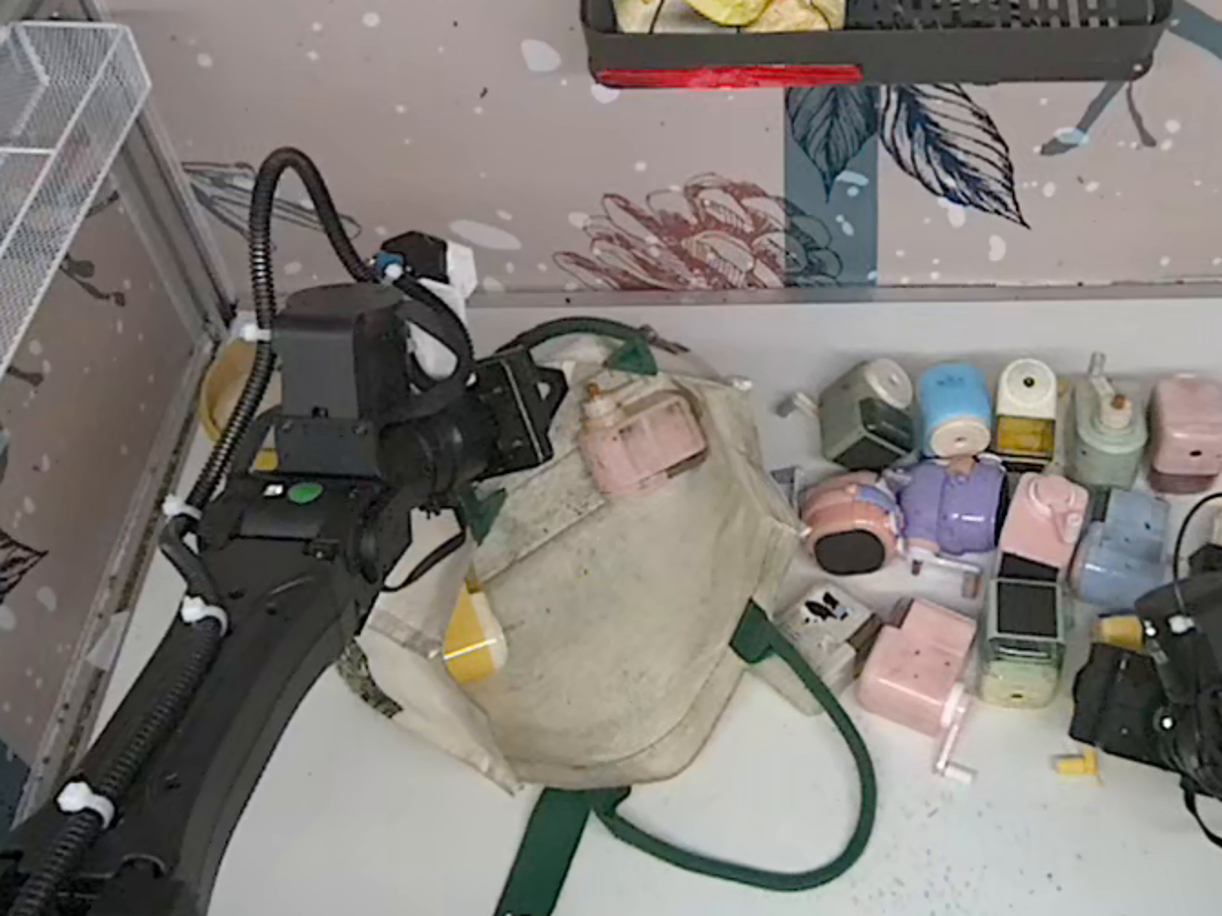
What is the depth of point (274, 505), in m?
0.612
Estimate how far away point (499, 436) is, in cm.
75.5
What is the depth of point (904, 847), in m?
0.899
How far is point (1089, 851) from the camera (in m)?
0.900
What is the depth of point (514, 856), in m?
0.896
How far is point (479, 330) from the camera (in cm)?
91.5
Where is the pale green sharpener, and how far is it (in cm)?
(1108, 448), 104.7 cm
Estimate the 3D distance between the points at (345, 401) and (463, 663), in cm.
36.3
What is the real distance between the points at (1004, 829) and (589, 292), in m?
0.637
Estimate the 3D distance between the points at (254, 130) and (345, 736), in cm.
52.8
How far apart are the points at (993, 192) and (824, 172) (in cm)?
15.9
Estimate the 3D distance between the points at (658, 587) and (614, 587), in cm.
3.4
